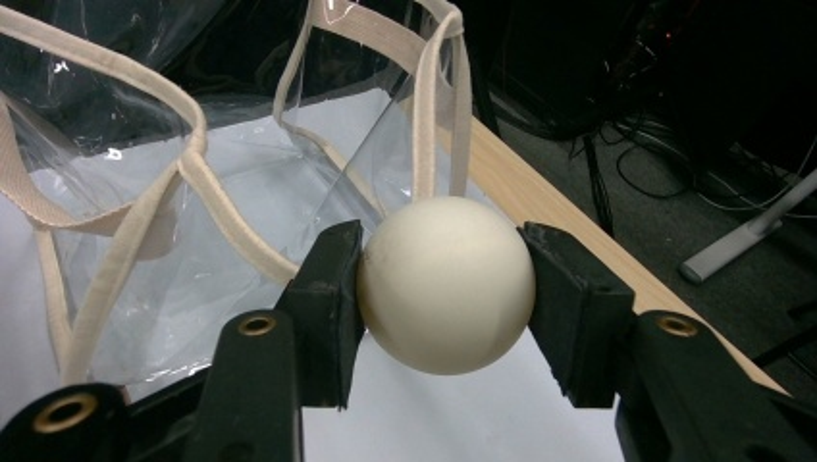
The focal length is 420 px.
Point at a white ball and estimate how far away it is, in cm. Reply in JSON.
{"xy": [446, 289], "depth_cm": 8.2}
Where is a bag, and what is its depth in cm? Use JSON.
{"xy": [178, 233], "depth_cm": 17.3}
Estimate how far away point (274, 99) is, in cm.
38.1
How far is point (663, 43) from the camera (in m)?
1.549
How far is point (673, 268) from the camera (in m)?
1.230
